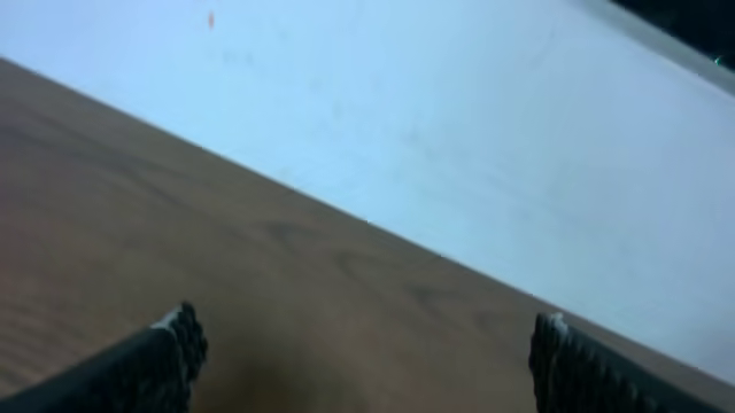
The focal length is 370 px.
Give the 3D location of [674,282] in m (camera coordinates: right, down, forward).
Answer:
(0.456, 0.114, 0.553)

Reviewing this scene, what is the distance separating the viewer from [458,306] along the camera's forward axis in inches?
19.59

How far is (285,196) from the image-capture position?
52.1cm

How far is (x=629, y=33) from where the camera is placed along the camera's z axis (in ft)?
1.31

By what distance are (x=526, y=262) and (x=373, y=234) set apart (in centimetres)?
23.7

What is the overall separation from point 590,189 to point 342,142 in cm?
33.7

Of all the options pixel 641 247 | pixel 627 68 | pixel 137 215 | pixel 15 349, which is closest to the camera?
pixel 15 349

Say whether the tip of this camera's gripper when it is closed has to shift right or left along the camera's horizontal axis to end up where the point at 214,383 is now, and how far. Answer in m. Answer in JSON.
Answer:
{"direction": "left", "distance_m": 0.122}

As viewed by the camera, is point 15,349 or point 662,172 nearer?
point 15,349

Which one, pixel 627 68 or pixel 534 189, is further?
pixel 534 189

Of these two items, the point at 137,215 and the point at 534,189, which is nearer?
the point at 137,215

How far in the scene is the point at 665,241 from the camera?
0.52 meters

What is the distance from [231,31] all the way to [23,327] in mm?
359

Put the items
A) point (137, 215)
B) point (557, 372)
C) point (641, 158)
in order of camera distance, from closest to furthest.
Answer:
point (557, 372)
point (137, 215)
point (641, 158)

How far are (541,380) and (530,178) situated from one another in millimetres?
443

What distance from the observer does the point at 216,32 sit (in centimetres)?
45.0

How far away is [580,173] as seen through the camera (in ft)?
1.59

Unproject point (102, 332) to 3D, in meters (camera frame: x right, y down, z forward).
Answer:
(-0.207, 0.097, 0.286)

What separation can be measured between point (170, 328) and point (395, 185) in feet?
1.47

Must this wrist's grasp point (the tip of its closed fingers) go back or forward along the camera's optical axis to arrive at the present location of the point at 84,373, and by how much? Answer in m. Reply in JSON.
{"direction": "back", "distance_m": 0.031}

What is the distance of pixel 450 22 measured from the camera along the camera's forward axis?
41.5cm

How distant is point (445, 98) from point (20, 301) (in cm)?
44.7

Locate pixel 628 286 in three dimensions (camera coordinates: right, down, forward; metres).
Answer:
(0.396, 0.122, 0.567)

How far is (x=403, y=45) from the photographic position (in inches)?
17.04

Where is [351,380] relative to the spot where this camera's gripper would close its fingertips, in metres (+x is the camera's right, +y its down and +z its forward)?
(-0.016, 0.128, 0.251)

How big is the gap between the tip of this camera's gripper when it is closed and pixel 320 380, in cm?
27.1

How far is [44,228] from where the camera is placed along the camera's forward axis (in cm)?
33.1
